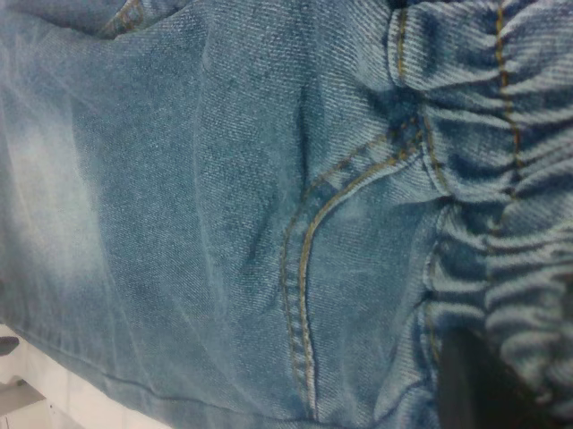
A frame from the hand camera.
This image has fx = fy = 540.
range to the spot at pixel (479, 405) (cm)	9
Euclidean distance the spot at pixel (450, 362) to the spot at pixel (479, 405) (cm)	2
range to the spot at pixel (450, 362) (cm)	11
